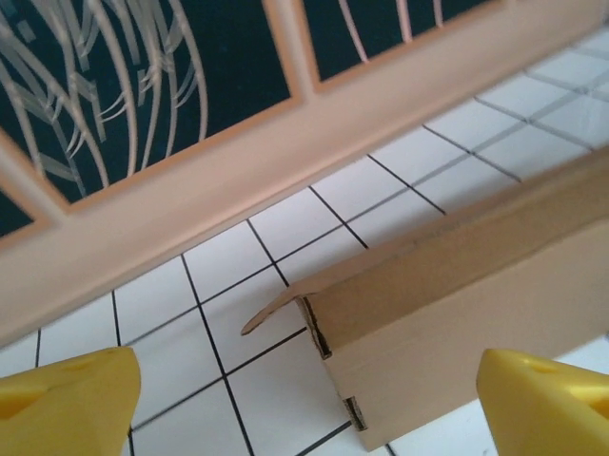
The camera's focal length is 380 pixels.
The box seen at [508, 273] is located 15 centimetres from the end effector's fingertips.
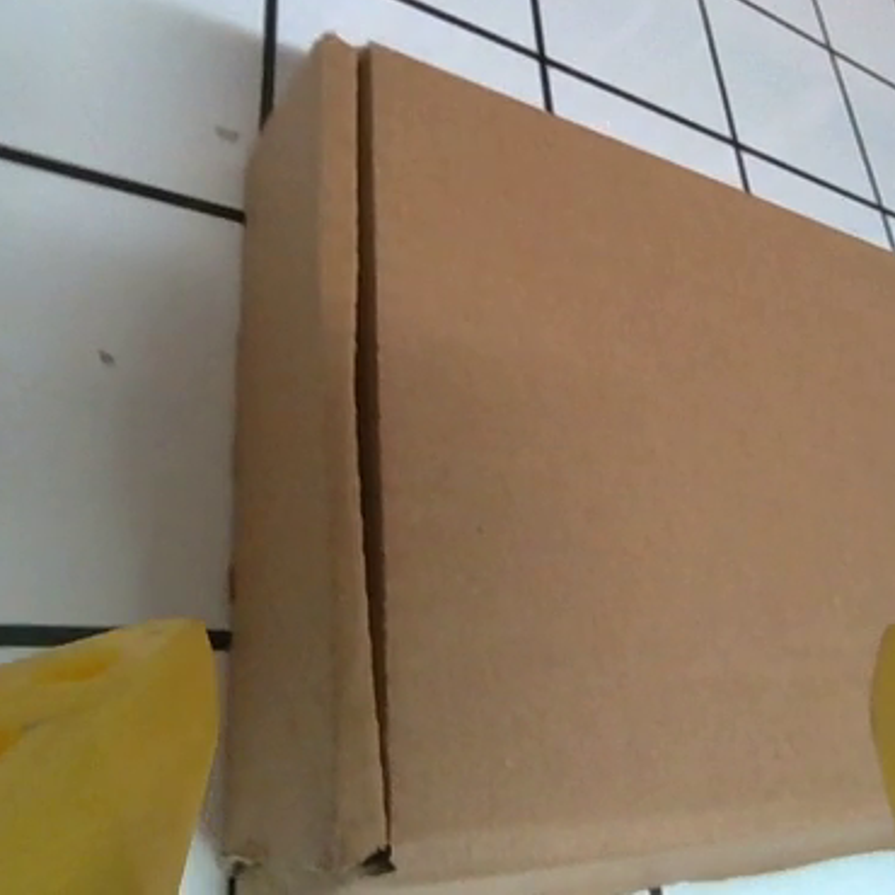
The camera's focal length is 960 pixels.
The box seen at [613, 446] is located 11 centimetres from the end effector's fingertips.
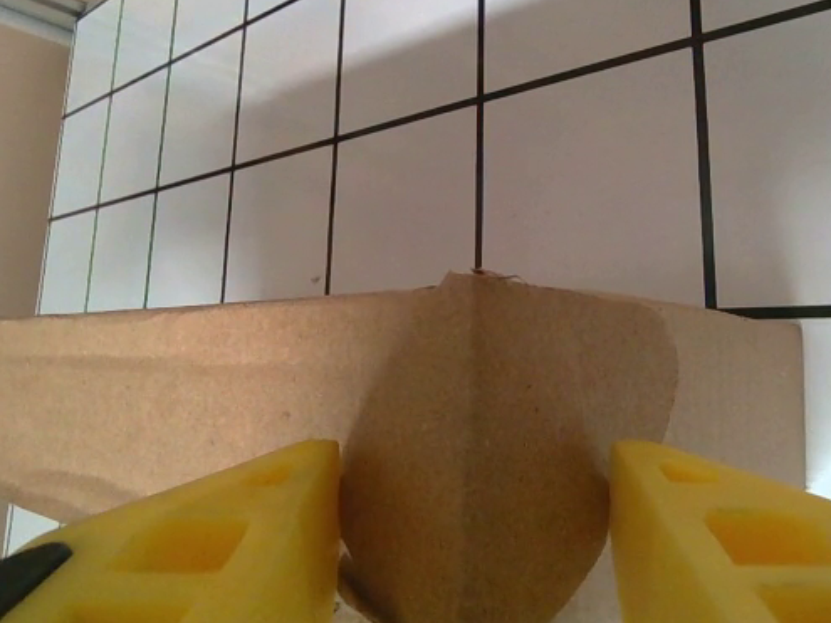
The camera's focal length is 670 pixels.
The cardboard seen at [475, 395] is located 2 centimetres from the end effector's fingertips.
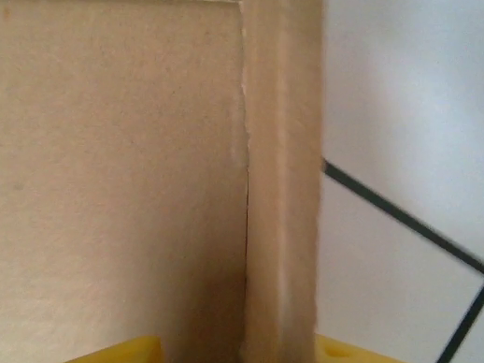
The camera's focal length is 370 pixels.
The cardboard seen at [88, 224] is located 5 centimetres from the end effector's fingertips.
